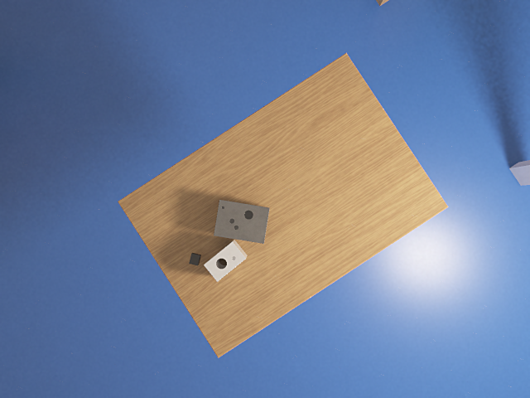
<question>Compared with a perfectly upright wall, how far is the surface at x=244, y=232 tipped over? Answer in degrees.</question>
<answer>90°</answer>
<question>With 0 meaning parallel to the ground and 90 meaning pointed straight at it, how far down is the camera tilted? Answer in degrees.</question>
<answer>89°</answer>
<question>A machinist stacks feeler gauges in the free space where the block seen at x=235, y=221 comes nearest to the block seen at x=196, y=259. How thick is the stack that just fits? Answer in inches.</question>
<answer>3 inches</answer>
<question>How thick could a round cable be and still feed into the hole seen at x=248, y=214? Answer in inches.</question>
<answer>1 inch</answer>
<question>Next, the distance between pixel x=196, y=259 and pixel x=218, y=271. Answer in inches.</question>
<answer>3 inches</answer>
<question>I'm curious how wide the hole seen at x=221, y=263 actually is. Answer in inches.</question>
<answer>1 inch</answer>
